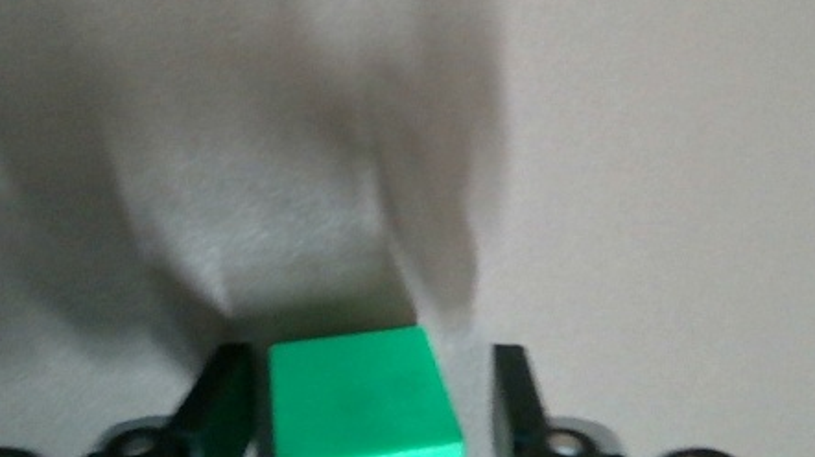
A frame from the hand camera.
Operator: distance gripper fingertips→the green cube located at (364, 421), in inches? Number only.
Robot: 1.4
